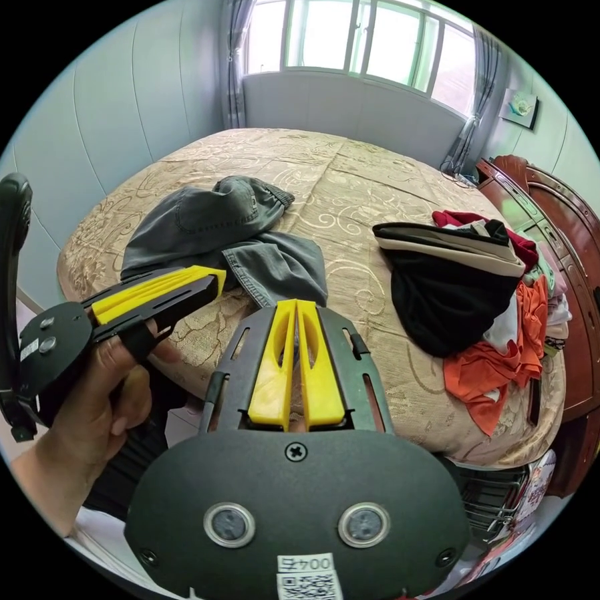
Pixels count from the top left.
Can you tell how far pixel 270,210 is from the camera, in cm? 52.2 cm.
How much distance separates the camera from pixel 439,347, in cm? 33.6 cm.
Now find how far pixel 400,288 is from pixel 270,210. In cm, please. 42.4 cm.
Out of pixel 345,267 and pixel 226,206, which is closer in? Pixel 226,206.
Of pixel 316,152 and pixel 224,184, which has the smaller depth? Pixel 224,184.
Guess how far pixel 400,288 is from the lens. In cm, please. 42.5 cm.
